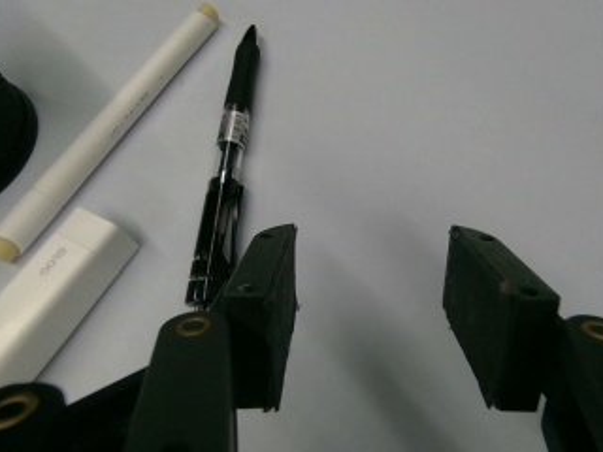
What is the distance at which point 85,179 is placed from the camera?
0.581 ft

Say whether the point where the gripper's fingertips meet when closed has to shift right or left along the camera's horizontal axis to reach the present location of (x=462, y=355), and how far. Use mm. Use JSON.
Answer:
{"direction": "right", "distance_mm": 37}

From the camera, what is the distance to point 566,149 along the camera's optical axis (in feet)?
0.530

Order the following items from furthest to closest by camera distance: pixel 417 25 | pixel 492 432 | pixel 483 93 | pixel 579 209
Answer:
pixel 417 25, pixel 483 93, pixel 579 209, pixel 492 432

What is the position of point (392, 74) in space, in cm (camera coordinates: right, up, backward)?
(4.3, 7.1, -18.8)

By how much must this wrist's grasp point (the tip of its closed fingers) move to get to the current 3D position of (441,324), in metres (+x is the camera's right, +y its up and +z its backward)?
(0.031, -0.028, -0.026)

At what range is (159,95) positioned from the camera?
19.7 cm

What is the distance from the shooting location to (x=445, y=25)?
20.0 cm

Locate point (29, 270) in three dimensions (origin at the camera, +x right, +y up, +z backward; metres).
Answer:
(-0.089, -0.015, -0.140)

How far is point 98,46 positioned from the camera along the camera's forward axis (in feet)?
0.710

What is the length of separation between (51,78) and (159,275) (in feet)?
0.414

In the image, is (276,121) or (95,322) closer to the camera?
(95,322)

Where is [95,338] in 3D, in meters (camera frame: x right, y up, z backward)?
(-0.072, -0.040, -0.149)

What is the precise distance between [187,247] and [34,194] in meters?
0.063

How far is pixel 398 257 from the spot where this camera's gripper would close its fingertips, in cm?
4.3

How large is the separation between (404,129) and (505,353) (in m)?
0.124

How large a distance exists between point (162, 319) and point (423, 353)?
0.300ft

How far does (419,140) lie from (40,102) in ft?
0.584

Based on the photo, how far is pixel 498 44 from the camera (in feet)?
0.626

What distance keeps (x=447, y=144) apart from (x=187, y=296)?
4.69 inches

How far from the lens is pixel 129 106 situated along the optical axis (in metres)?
0.184

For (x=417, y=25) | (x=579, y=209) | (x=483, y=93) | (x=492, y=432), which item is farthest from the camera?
(x=417, y=25)

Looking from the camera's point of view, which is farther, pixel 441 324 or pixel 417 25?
pixel 417 25

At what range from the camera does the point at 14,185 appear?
0.183m

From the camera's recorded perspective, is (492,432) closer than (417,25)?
Yes

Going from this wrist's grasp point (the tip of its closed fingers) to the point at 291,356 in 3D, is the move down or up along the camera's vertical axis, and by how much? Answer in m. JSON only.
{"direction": "down", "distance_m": 0.038}

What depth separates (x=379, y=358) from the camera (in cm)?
13.5
